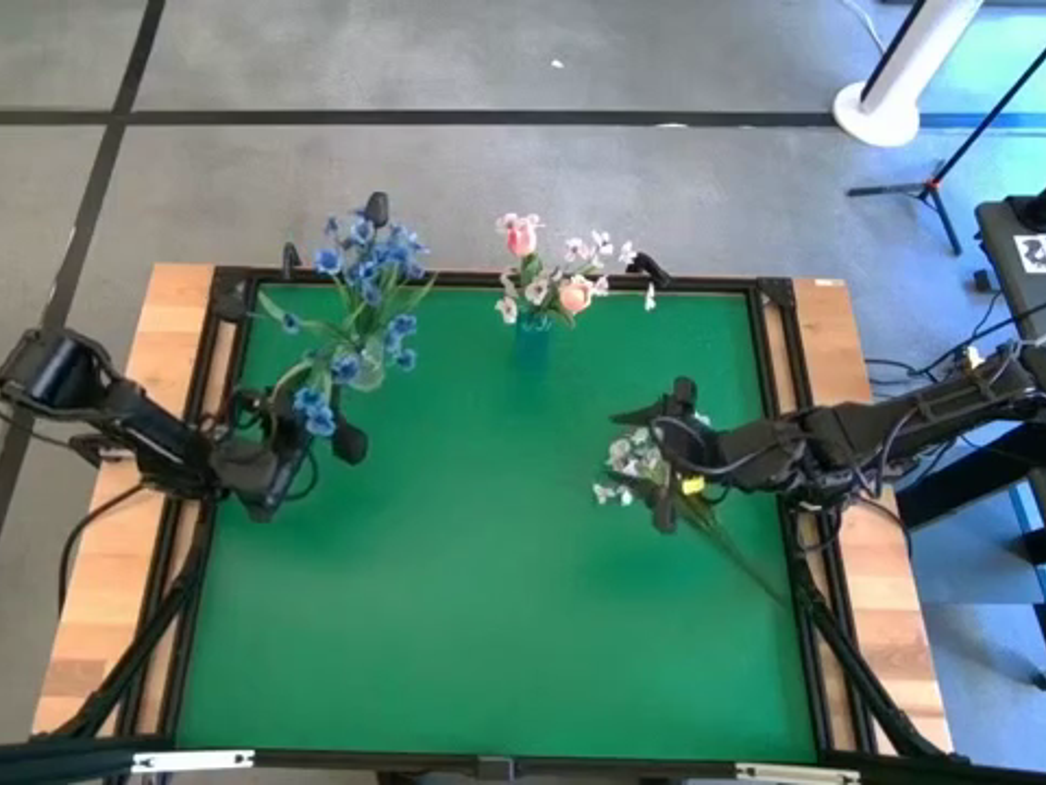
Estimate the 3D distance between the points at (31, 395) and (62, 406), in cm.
4.0
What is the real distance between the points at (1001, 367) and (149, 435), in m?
0.902
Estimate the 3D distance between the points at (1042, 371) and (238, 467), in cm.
88.9
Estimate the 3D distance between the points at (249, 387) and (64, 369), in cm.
23.2
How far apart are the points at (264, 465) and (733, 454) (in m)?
0.512
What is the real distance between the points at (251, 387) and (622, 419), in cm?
47.7
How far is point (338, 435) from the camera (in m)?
0.898
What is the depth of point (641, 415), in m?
0.829
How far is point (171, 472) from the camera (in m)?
0.891
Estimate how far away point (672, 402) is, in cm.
81.1
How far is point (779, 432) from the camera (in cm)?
67.7
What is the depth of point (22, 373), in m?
0.683
